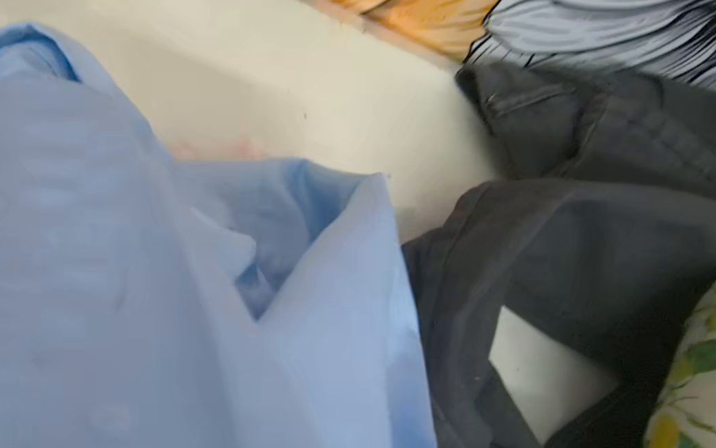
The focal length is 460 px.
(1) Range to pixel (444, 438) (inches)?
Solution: That's 9.2 inches.
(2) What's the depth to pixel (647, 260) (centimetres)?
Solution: About 31.5 centimetres from the camera.
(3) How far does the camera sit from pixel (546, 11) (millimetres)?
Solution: Depth: 390 millimetres.
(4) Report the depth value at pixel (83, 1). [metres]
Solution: 0.257 metres, roughly.
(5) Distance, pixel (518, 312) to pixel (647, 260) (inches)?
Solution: approx 2.7 inches
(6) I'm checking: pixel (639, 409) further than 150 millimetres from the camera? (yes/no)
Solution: yes
